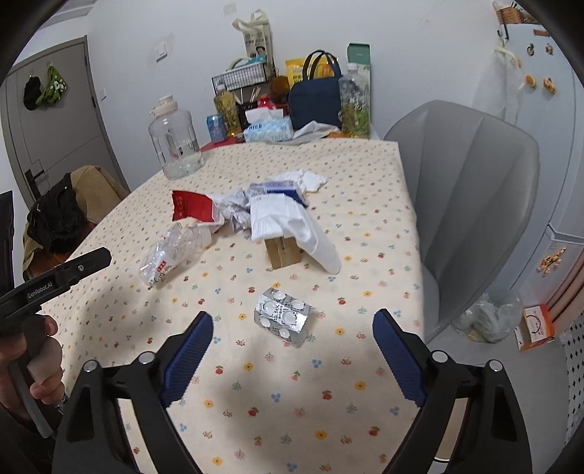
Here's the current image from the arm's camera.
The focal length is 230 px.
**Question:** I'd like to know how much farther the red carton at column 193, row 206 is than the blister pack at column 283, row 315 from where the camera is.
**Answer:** 12.5 cm

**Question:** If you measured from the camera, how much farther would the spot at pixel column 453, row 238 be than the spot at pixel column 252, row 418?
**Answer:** 33.0 cm

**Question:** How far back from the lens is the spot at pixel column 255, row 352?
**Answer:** 17.2 cm

